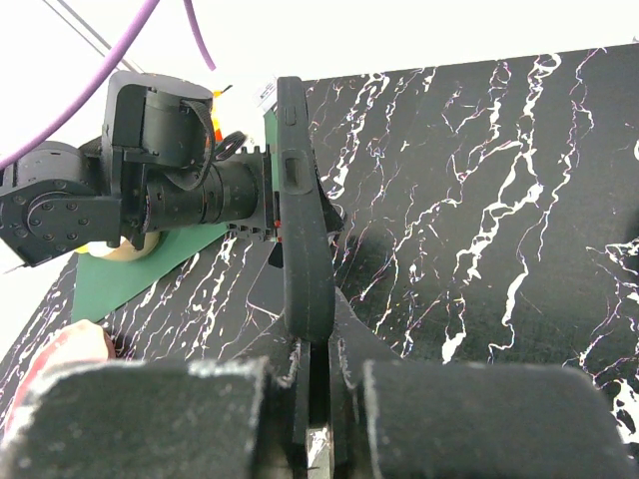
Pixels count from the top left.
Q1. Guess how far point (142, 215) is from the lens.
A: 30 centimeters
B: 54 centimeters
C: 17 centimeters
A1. A: 30 centimeters

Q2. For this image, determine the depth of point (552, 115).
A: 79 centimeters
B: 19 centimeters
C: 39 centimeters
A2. C: 39 centimeters

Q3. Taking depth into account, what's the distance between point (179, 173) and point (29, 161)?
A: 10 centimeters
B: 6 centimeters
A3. A: 10 centimeters

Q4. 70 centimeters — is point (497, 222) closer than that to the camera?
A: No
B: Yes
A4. B: Yes

